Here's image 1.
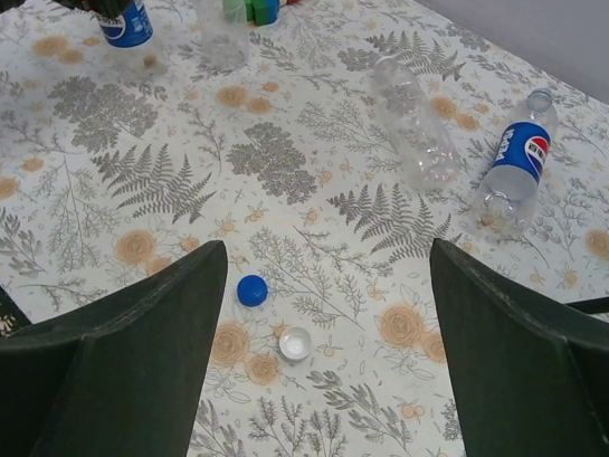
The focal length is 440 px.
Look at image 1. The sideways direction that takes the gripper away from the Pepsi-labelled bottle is left.
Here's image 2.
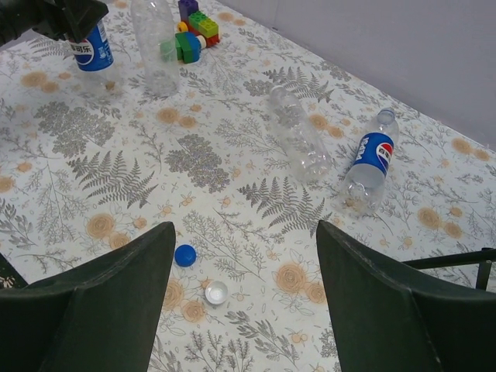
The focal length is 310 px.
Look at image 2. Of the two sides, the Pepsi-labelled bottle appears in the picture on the right.
